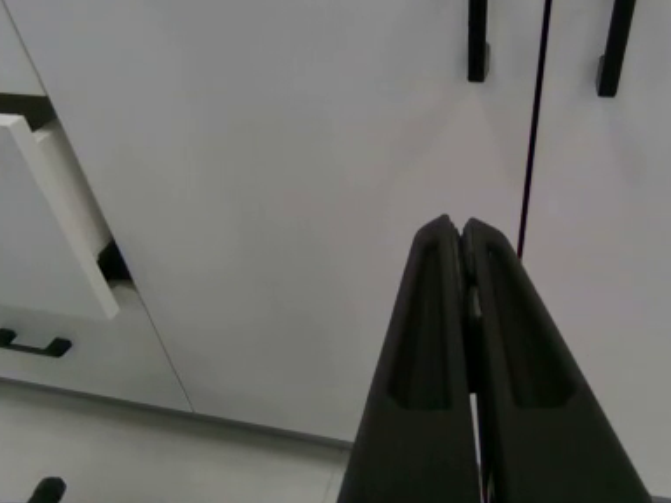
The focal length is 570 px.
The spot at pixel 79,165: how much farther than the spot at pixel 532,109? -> 18 centimetres
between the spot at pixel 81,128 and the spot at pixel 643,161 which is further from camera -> the spot at pixel 81,128
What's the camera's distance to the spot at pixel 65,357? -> 77 centimetres
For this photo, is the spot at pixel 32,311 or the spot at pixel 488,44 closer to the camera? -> the spot at pixel 488,44
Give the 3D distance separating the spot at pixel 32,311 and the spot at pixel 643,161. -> 68 centimetres
